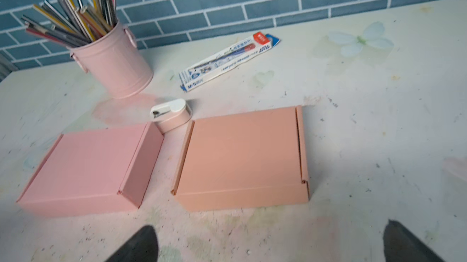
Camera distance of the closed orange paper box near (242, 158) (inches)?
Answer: 11.2 in, roughly.
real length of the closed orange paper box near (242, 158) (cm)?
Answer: around 15.6 cm
